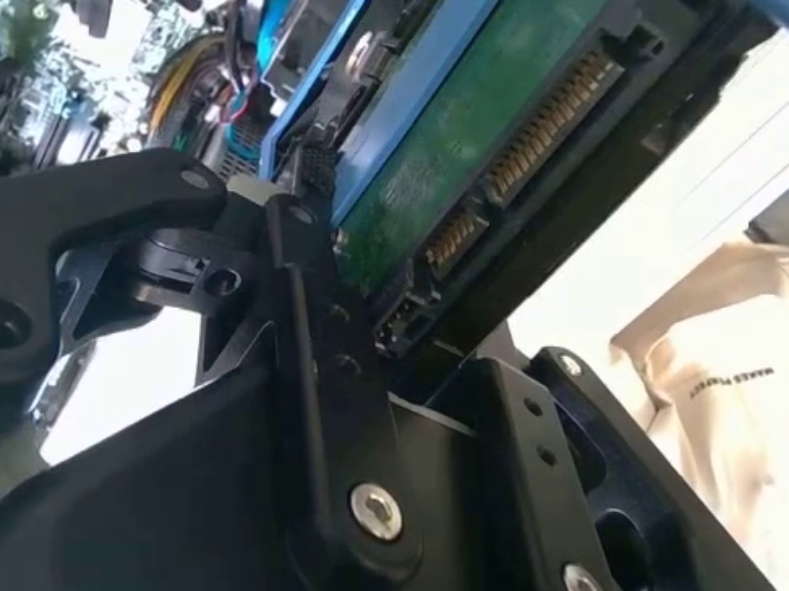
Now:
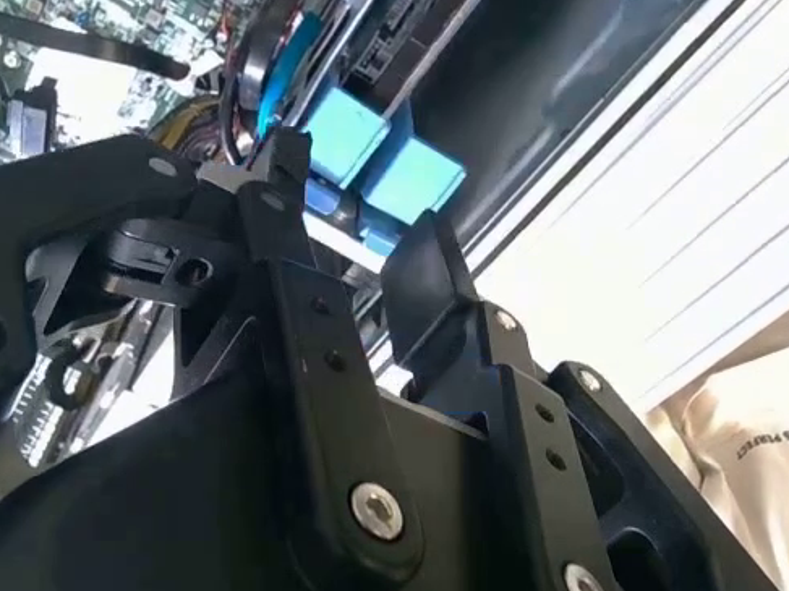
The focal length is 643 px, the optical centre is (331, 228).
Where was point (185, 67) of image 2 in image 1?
[198, 1]
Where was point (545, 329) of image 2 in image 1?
hidden
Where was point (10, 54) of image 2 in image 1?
[39, 6]
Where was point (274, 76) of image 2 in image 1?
[271, 9]
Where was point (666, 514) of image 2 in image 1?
on the gripper
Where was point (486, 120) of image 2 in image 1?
hidden
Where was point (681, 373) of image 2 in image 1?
[635, 309]
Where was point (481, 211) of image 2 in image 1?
hidden
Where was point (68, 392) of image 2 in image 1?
hidden
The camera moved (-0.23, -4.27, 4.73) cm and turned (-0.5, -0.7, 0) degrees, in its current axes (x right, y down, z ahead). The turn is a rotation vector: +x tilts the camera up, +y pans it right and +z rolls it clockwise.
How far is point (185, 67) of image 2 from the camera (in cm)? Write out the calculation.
In image 1: (198, 1)
Lens distortion: small
Without the rotation = (198, 1) rotated by (0.5, 0.7, 0) degrees = (206, -5)
Shift in y = -5 − 67 = -72 px
Pixels from centre = -5 − 228 = -233 px
Depth = (focal length × move down − pixels from centre × move ahead) ÷ shift = (643 × (-4.27) − (-233) × 4.73) ÷ (-72) = (-2745.61 − (-1102.09)) ÷ (-72) = -1643.52 ÷ (-72) = 22.8 cm
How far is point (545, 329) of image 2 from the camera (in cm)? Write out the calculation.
In image 1: hidden, so can't triangulate
Estimated depth ≈ 43.2 cm
